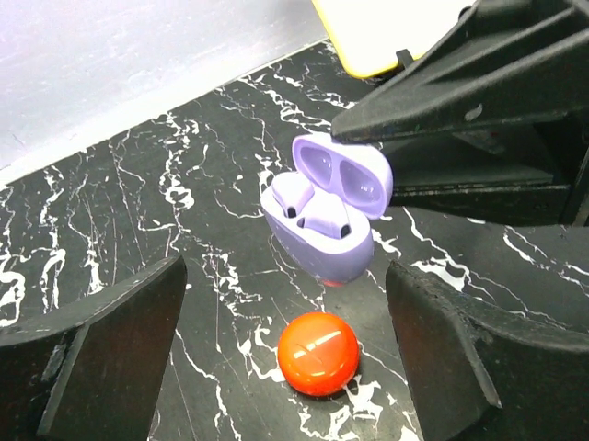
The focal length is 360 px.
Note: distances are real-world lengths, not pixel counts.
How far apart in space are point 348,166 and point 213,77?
1.465 ft

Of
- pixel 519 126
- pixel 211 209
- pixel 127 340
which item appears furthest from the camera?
pixel 211 209

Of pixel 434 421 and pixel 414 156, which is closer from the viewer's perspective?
pixel 434 421

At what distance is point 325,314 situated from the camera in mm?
226

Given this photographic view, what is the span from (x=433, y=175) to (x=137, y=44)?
0.452 m

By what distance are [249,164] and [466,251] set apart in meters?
0.217

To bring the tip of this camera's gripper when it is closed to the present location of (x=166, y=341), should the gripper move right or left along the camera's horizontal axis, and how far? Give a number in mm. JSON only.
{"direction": "left", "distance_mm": 41}

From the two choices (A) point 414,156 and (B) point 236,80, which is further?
(B) point 236,80

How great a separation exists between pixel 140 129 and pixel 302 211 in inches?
16.15

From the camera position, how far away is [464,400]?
0.272ft

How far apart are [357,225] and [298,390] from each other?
13.2 centimetres

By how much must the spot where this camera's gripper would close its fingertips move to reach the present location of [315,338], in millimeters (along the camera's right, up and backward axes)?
(18, -50, -65)

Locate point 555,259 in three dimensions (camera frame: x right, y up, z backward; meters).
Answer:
(0.180, -0.025, -0.240)

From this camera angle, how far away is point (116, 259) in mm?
321

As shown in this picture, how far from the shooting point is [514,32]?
0.452ft

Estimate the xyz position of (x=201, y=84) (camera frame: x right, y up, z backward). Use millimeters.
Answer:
(-121, 195, -504)

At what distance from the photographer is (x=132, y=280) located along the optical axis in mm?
117

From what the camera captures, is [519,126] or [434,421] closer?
[434,421]

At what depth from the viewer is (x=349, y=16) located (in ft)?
1.317

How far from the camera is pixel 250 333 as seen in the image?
9.77 inches

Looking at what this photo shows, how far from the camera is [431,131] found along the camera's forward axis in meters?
0.116

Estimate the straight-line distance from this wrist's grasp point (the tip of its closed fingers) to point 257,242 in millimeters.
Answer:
154

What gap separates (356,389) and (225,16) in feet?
1.585

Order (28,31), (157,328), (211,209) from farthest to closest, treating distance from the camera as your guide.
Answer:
(28,31) → (211,209) → (157,328)

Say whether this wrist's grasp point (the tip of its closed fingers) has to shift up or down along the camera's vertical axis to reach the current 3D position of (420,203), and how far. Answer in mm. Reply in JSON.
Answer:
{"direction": "up", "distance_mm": 26}

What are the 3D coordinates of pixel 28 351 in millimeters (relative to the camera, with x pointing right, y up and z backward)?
(-44, -22, -61)

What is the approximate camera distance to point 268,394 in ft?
0.721
